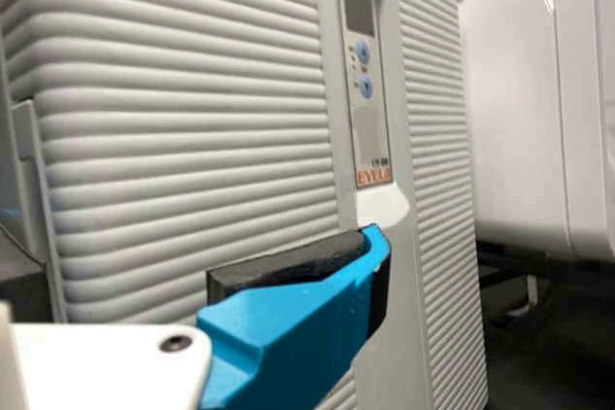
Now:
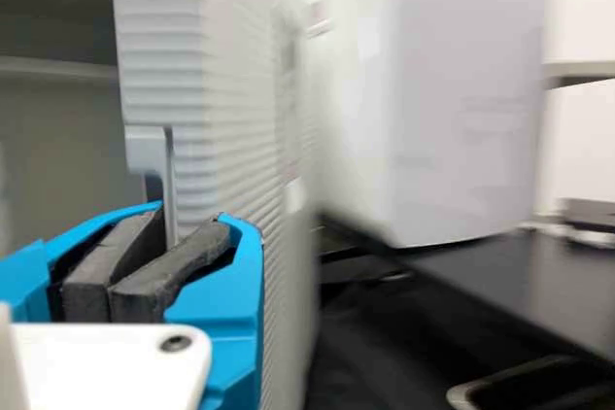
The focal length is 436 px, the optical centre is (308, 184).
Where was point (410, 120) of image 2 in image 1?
[613, 76]
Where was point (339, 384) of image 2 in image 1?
out of view
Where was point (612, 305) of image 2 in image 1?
out of view
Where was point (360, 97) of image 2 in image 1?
[523, 62]
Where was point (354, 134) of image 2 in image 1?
[515, 112]
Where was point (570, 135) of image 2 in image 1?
out of view
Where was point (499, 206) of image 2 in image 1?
out of view
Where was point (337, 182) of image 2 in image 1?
[490, 180]
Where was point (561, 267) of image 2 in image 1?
out of view
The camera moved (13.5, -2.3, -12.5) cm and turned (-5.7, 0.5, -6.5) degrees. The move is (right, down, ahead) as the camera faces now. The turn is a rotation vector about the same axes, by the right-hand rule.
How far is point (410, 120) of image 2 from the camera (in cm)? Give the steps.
Match in image 1: (613, 76)
Lens distortion: small
Corrected for the turn = (613, 76) rotated by (5.7, -0.5, 6.5) degrees = (628, 66)
Shift in x = 628 - 410 = 218 px
Pixels from centre = 628 - 308 = 320 px
Depth = (focal length · move right - pixels from centre · move ahead) / shift = (436 · 13.5 - 320 · (-12.5)) / 218 = (5886 - (-4000)) / 218 = 9886 / 218 = 45.3 cm
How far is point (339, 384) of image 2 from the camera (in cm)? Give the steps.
Match in image 1: out of view, so can't triangulate
Depth ≈ 49.7 cm
